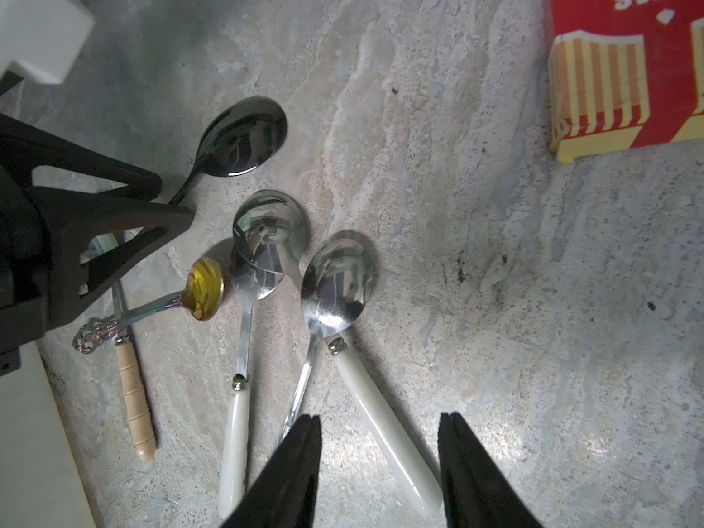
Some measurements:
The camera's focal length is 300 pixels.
Input: Gripper-to-storage box @ 672,64 alignment offset, please.
A) 9.6cm right; 9.6cm up
B) 9.6cm right; 9.6cm down
C) 9.6cm left; 9.6cm down
D) 9.6cm left; 9.6cm up
Output: A
Input: Is the spoon @ 201,296 left or right of the robot hand?
A) right
B) left
Output: B
Input: Tell me whether the jaws would still fall short of the storage box @ 672,64 once pushed 2cm along their axis.
A) Yes
B) No
Output: A
